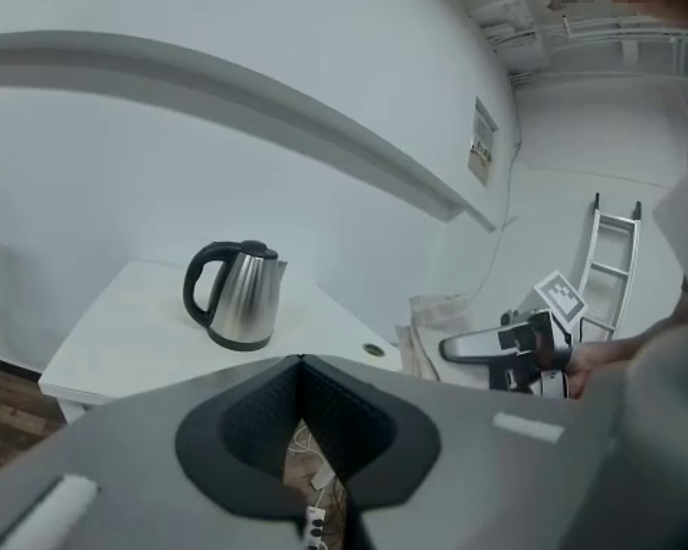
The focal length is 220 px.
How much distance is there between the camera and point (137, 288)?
1.416 ft

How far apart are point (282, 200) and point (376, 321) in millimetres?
942

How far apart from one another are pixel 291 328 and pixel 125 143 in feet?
2.619

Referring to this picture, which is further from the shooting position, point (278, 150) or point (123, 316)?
point (278, 150)

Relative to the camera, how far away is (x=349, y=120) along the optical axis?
68.0 centimetres

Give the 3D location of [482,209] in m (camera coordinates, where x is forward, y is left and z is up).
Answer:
(1.436, -1.014, 0.447)

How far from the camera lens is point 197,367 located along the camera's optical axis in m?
0.319

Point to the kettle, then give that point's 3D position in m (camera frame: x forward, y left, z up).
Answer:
[231, 297], at (0.376, 0.212, -0.046)

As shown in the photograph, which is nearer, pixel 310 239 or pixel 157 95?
pixel 157 95

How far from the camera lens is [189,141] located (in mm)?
522

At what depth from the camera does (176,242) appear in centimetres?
61.7

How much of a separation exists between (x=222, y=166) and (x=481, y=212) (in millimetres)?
1627

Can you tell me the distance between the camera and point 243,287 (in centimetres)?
37.6

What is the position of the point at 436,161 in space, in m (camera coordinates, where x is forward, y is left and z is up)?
(0.994, -0.484, 0.554)

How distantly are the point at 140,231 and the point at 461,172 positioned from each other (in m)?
1.584

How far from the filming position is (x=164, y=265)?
617mm

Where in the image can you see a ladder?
(609, 261)

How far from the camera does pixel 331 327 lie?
66.2 cm

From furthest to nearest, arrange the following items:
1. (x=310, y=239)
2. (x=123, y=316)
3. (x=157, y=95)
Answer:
(x=310, y=239) → (x=157, y=95) → (x=123, y=316)
